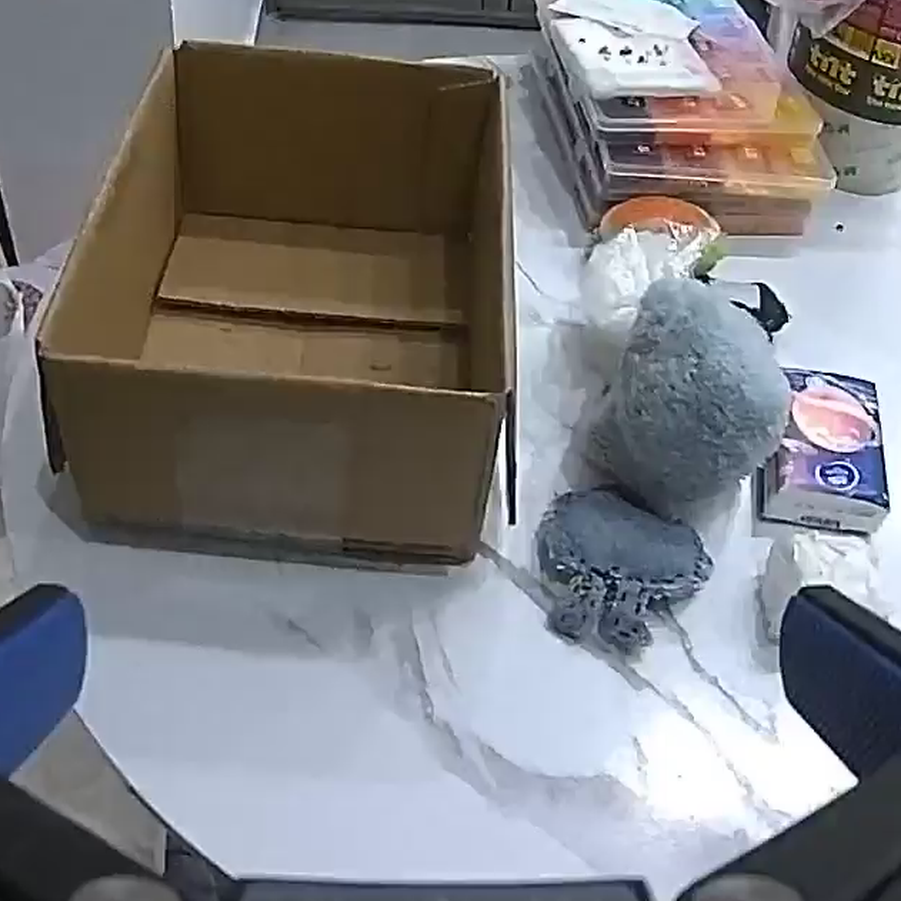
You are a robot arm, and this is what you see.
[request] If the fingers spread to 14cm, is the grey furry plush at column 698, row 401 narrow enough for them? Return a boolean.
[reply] true
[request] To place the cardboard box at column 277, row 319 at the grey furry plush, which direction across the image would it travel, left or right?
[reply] right
